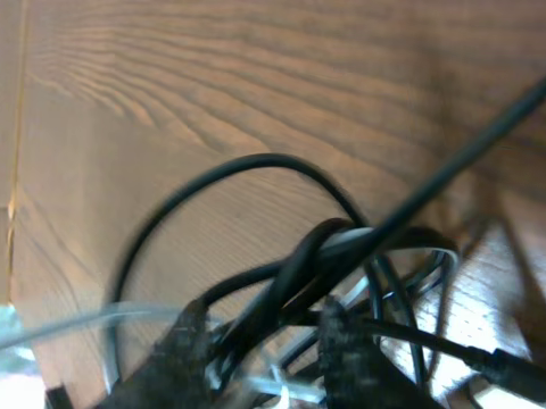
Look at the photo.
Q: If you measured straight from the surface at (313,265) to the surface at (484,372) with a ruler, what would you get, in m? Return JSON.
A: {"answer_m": 0.08}
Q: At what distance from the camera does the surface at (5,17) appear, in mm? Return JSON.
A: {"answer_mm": 602}
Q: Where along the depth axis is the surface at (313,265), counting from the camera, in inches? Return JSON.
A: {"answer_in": 4}
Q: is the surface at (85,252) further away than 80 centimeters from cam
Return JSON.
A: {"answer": false}
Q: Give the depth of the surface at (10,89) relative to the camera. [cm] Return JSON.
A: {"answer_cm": 64}
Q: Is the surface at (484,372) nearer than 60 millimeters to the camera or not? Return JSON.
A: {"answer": false}
